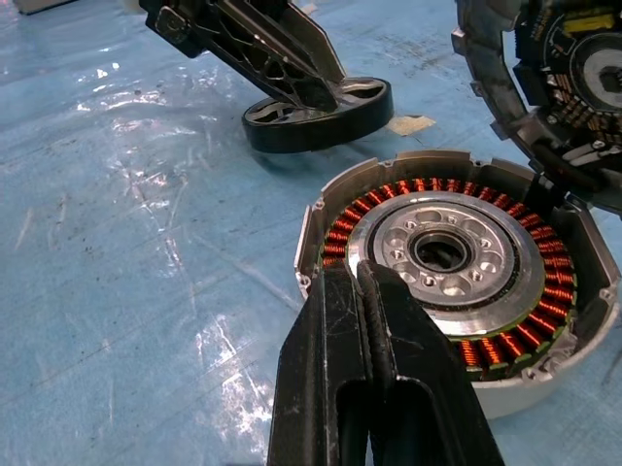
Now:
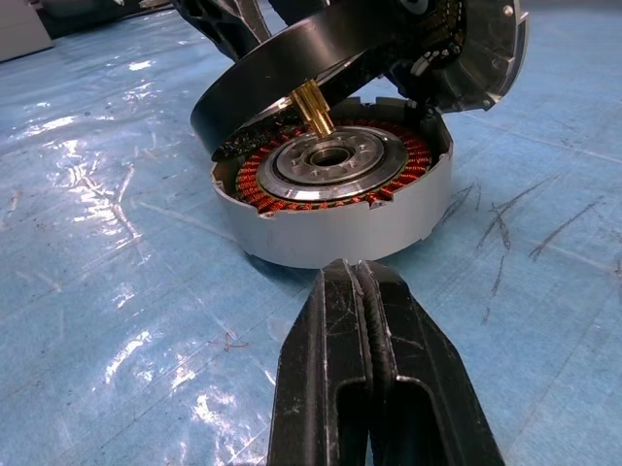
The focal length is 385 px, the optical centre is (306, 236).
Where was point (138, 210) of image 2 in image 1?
[192, 245]
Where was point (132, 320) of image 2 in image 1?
[187, 411]
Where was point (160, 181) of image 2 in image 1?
[216, 205]
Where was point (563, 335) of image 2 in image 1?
out of view
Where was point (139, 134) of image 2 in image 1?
[193, 132]
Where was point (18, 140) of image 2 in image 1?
[67, 121]
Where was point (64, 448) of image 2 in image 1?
out of view
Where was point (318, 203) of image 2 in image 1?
hidden
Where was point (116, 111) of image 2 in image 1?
[168, 92]
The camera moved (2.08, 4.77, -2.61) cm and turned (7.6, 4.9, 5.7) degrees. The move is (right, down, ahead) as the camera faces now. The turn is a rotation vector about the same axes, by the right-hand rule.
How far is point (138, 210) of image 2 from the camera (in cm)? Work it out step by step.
Same point in image 1: (192, 245)
Lens distortion: small
Without the rotation = (192, 245) rotated by (-7.6, -4.9, -5.7) degrees = (157, 311)
Parallax in y = 311 - 210 = 101 px
Pixels from centre = 311 - 236 = 75 px
Depth = (focal length × move down - pixels from centre × move ahead) / parallax = (385 × 4.77 - 75 × (-2.61)) / 101 = (1836.45 - (-195.75)) / 101 = 2032.2 / 101 = 20.1 cm
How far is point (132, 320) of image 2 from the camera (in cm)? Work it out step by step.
Same point in image 1: (187, 411)
Lens distortion: small
Without the rotation = (187, 411) rotated by (-7.6, -4.9, -5.7) degrees = (162, 498)
Parallax in y = 498 - 320 = 178 px
Pixels from centre = 498 - 236 = 262 px
Depth = (focal length × move down - pixels from centre × move ahead) / parallax = (385 × 4.77 - 262 × (-2.61)) / 178 = (1836.45 - (-683.82)) / 178 = 2520.27 / 178 = 14.2 cm
